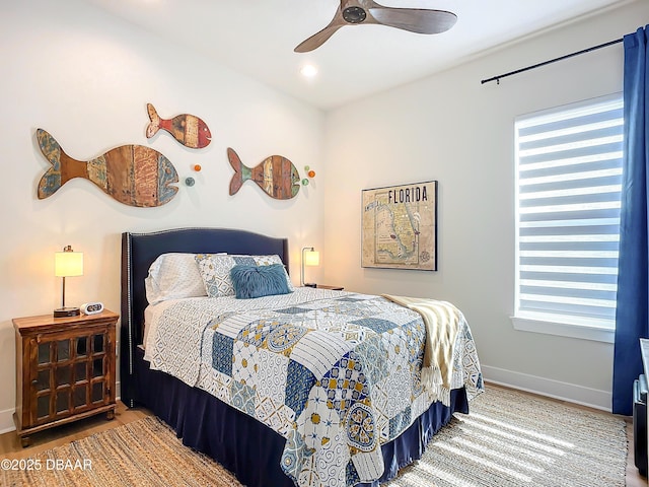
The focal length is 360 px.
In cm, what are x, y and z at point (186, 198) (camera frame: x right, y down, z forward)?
(-130, -42, 338)

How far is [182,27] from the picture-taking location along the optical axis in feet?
10.00

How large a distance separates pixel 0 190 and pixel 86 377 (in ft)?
4.50

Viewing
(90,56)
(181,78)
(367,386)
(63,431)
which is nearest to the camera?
(367,386)

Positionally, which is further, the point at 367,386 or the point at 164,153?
the point at 164,153

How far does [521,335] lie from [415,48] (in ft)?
9.01

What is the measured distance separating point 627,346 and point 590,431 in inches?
26.3

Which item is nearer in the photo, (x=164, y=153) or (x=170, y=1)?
(x=170, y=1)

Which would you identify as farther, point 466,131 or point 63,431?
point 466,131

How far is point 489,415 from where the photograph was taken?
8.59 feet

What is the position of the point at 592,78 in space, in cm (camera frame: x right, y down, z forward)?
(211, -130, 283)

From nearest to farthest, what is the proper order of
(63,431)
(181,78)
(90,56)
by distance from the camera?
(63,431)
(90,56)
(181,78)

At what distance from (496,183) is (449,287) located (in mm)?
1096

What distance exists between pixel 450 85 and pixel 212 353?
11.0 feet

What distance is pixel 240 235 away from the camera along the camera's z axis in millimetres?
3709

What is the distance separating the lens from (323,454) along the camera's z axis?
143 centimetres

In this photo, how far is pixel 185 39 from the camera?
3.23 m

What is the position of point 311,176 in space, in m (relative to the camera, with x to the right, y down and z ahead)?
(-0.16, -0.86, 4.60)

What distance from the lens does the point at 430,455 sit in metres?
2.11

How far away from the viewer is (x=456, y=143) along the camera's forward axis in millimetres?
3602

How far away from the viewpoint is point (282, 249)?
163 inches

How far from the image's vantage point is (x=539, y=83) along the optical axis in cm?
308

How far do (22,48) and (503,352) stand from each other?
446 cm
